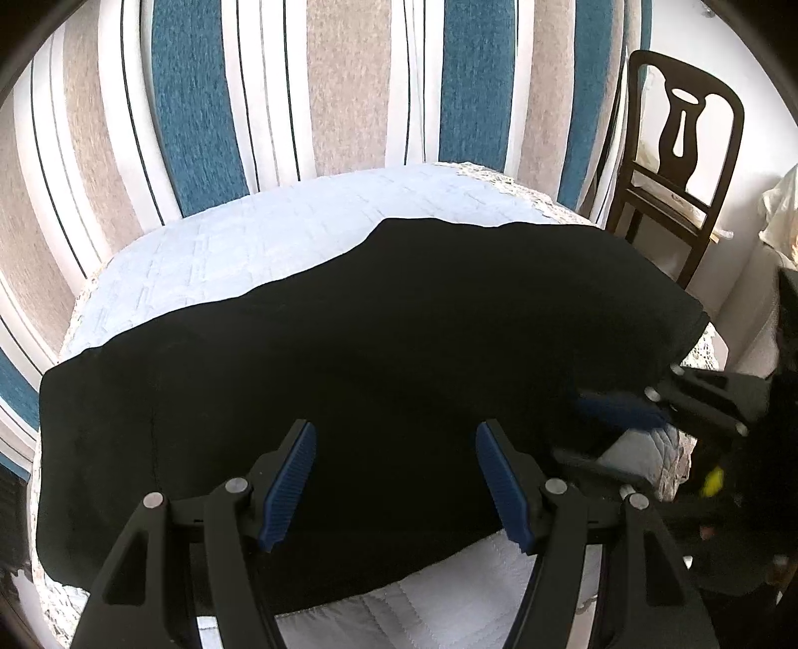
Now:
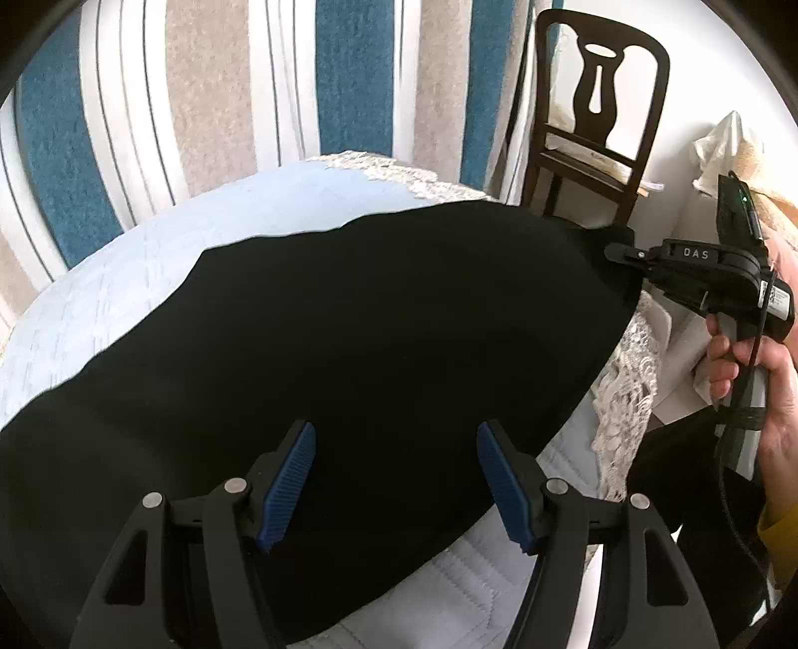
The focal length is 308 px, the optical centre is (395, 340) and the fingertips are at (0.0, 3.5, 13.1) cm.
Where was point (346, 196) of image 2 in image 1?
[486, 203]
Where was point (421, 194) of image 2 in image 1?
[546, 213]
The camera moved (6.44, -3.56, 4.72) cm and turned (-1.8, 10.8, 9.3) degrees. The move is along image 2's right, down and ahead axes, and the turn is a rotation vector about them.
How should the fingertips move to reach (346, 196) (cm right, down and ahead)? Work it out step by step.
Match in image 1: (486, 203)
Lens distortion: too large to triangulate
Depth ≈ 27.3 cm
Right of the camera ≈ -4.7 cm
Down from the camera ≈ -13.9 cm
From the fingertips = (right, down, depth) - fingertips = (-4.7, -13.9, 27.3) - (0.0, 3.5, 13.1) = (-4.7, -17.4, 14.2) cm
Between the fingers? no
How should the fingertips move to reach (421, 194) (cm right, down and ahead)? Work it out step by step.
Match in image 1: (546, 213)
Lens distortion: too large to triangulate
Depth ≈ 28.1 cm
Right of the camera ≈ 2.5 cm
Down from the camera ≈ -14.5 cm
From the fingertips = (right, down, depth) - fingertips = (2.5, -14.5, 28.1) - (0.0, 3.5, 13.1) = (2.5, -18.0, 15.0) cm
Between the fingers? no
